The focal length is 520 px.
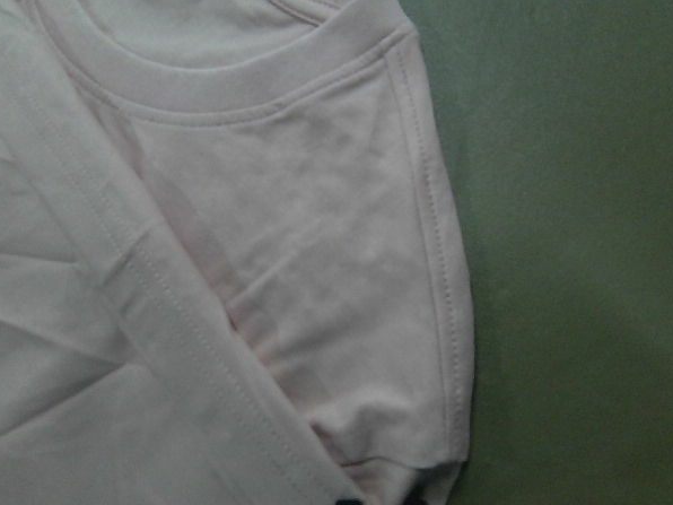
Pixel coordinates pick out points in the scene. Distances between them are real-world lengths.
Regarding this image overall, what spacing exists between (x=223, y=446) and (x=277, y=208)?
78 mm

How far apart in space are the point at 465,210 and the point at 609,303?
0.162 feet

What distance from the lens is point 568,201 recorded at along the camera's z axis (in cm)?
15.9

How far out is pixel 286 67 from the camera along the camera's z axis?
0.180m

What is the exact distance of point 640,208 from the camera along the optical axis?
15.5 cm

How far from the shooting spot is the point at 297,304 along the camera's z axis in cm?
16.8

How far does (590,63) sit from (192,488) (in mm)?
183

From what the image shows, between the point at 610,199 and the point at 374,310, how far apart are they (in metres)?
0.079

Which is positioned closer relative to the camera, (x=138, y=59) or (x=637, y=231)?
(x=637, y=231)

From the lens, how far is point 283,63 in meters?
0.180

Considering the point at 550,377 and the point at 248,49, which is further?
the point at 248,49

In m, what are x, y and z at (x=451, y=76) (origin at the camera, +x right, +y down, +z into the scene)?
(0.037, -0.058, 0.170)

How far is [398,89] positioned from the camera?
0.566 ft

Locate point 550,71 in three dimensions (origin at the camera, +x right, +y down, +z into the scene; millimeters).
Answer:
(68, -57, 165)

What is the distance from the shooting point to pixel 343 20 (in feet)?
0.586

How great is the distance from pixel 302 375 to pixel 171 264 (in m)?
0.056

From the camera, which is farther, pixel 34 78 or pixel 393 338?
pixel 34 78

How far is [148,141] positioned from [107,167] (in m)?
0.017

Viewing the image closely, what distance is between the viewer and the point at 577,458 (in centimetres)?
14.9

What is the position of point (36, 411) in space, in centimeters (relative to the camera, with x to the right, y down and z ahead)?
(-10.2, 5.4, 17.7)

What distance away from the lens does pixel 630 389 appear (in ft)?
0.489
